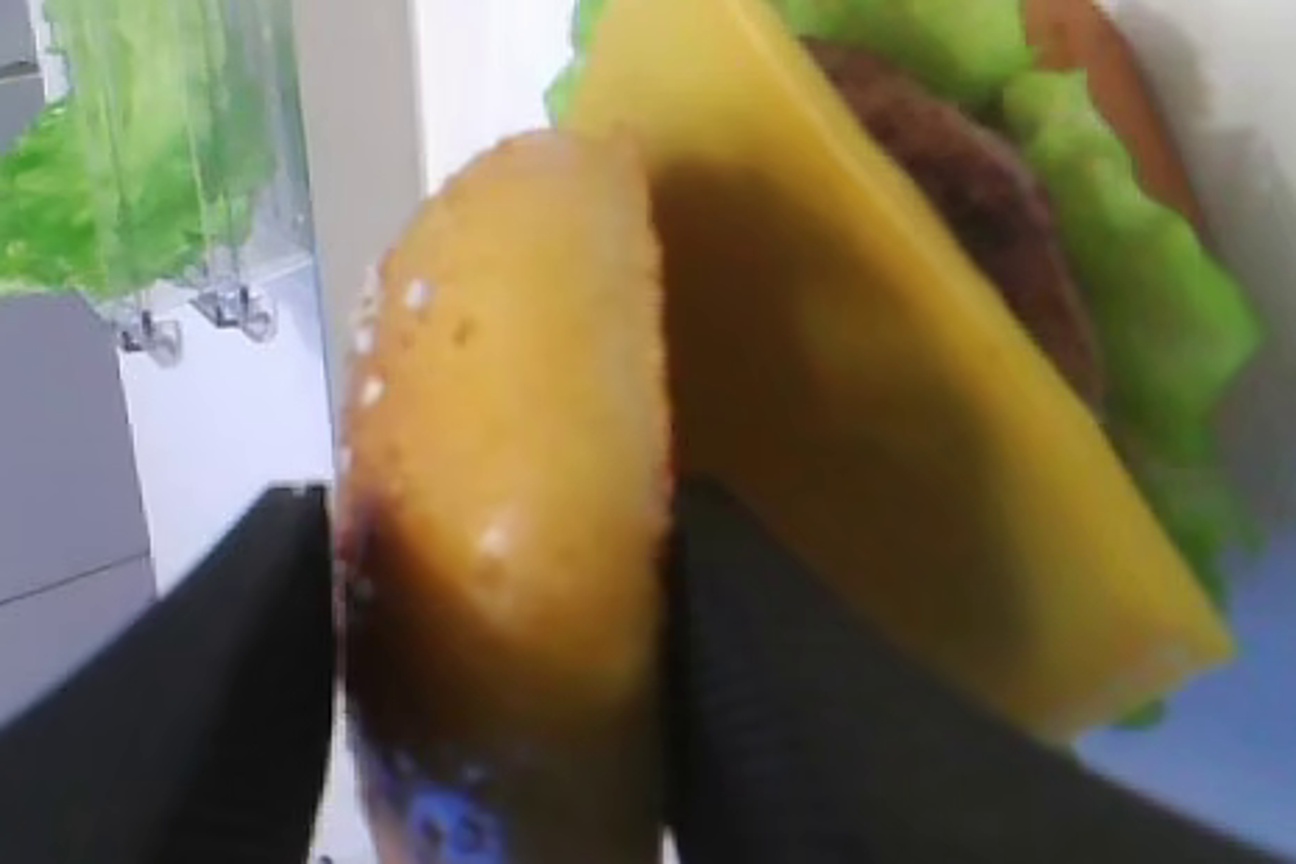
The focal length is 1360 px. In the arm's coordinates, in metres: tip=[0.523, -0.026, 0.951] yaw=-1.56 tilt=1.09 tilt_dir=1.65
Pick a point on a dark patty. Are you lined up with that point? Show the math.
Dark patty: at (957, 185)
Spot straight below the gripper: (873, 499)
Error right in the image ≈ -0.005 m (as if seen from straight overhead; perspective puts the point's pixel right of the landing spot)
Error up in the image ≈ 0.030 m
Image right, in the arm's axes = (cos(yaw), sin(yaw)) = (cos(-1.56), sin(-1.56)) = (0.011, -1.000)
Image up, in the arm's axes = (-sin(yaw), cos(yaw)) = (1.000, 0.011)
Move = error right · image right + error up · image up = -0.005 · (0.011, -1.000) + 0.030 · (1.000, 0.011) = (0.030, 0.005) m
New position = tip + move = (0.523, -0.026) + (0.030, 0.005) = (0.553, -0.021) m
Distance to move = √(0.030² + 0.005²) = 0.030 m
Lined up (within 0.02 m)? 0.030 ≥ 0.02, so no
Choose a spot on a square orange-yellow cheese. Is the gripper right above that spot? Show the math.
Square orange-yellow cheese: at (859, 408)
Spot straight below the gripper: (873, 499)
Error right in the image ≈ -0.003 m
Error up in the image ≈ 0.009 m
Image right, in the arm's axes = (cos(yaw), sin(yaw)) = (cos(-1.56), sin(-1.56)) = (0.011, -1.000)
Image up, in the arm's axes = (-sin(yaw), cos(yaw)) = (1.000, 0.011)
Move = error right · image right + error up · image up = -0.003 · (0.011, -1.000) + 0.009 · (1.000, 0.011) = (0.009, 0.003) m
New position = tip + move = (0.523, -0.026) + (0.009, 0.003) = (0.532, -0.023) m
Distance to move = √(0.009² + 0.003²) = 0.009 m
Lined up (within 0.02 m)? 0.009 < 0.02, so yes
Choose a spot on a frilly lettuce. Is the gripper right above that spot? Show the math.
Frilly lettuce: at (1138, 266)
Spot straight below the gripper: (873, 499)
Error right in the image ≈ 0.006 m
Error up in the image ≈ 0.023 m
Image right, in the arm's axes = (cos(yaw), sin(yaw)) = (cos(-1.56), sin(-1.56)) = (0.011, -1.000)
Image up, in the arm's axes = (-sin(yaw), cos(yaw)) = (1.000, 0.011)
Move = error right · image right + error up · image up = 0.006 · (0.011, -1.000) + 0.023 · (1.000, 0.011) = (0.023, -0.006) m
New position = tip + move = (0.523, -0.026) + (0.023, -0.006) = (0.546, -0.032) m
Distance to move = √(0.023² + (-0.006)²) = 0.024 m
Lined up (within 0.02 m)? 0.024 ≥ 0.02, so no
